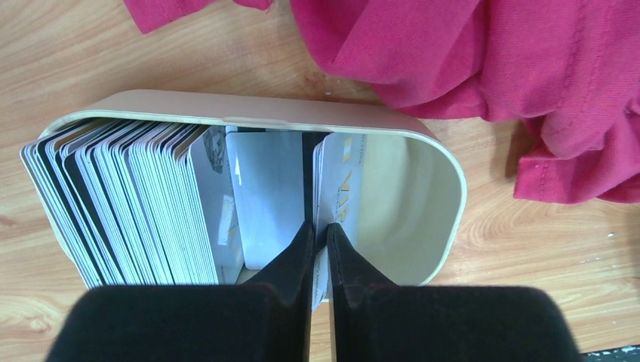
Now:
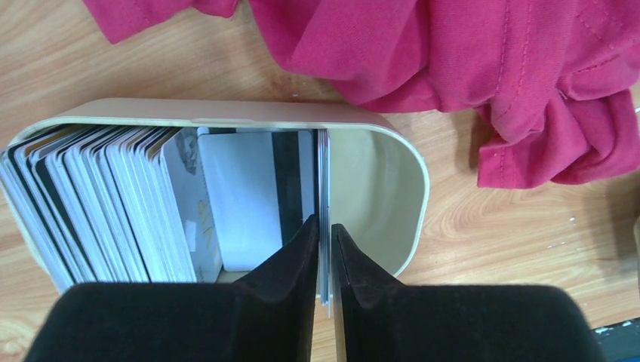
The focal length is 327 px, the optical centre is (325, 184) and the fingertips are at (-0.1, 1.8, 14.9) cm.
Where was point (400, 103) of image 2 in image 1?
[443, 110]
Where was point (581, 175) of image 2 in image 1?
[633, 194]
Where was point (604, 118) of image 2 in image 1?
out of view
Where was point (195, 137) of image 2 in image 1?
[223, 135]
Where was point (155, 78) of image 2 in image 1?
[185, 70]
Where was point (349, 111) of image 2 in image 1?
[385, 114]
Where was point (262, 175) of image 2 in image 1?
[289, 176]
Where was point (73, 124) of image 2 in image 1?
[102, 117]
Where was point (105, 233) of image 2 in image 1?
[131, 229]
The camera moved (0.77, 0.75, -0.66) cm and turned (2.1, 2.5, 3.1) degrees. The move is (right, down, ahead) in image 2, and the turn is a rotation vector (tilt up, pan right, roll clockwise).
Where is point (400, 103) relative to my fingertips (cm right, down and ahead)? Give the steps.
Match in image 1: (443, 110)
Lens distortion: small
Without the rotation = (443, 110) rotated by (-2.1, -2.5, -3.1) degrees = (423, 118)
Disparity in x = 423 − 400 = 23 px
Pixels from centre = 423 − 325 = 98 px
Depth = (focal length × move right − pixels from centre × move ahead) ÷ disparity = (327 × 0.77 − 98 × (-0.66)) ÷ 23 = (251.79 − (-64.68)) ÷ 23 = 316.47 ÷ 23 = 13.8 cm
Right of the camera = (x − centre x) × depth ÷ focal length = (400 − 325) × 13.8 ÷ 327 = 3.2 cm
Down from the camera = (y − centre y) × depth ÷ focal length = (103 − 184) × 13.8 ÷ 327 = -3.4 cm
From the fingertips = (right, down, depth) − fingertips = (3.2, -3.4, 13.8) − (-0.1, 1.8, 14.9) = (3.3, -5.2, -1.1) cm
Is that point where the fingertips would close? no
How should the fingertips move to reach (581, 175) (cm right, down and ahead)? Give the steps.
Match in image 1: (633, 194)
Lens distortion: small
Without the rotation = (633, 194) rotated by (-2.1, -2.5, -3.1) degrees = (608, 190)
Disparity in x = 608 − 581 = 27 px
Pixels from centre = 608 − 325 = 283 px
Depth = (focal length × move right − pixels from centre × move ahead) ÷ disparity = (327 × 0.77 − 283 × (-0.66)) ÷ 27 = (251.79 − (-186.78)) ÷ 27 = 438.57 ÷ 27 = 16.2 cm
Right of the camera = (x − centre x) × depth ÷ focal length = (581 − 325) × 16.2 ÷ 327 = 12.7 cm
Down from the camera = (y − centre y) × depth ÷ focal length = (175 − 184) × 16.2 ÷ 327 = -0.4 cm
From the fingertips = (right, down, depth) − fingertips = (12.7, -0.4, 16.2) − (-0.1, 1.8, 14.9) = (12.8, -2.2, 1.3) cm
Is that point where the fingertips would close? no
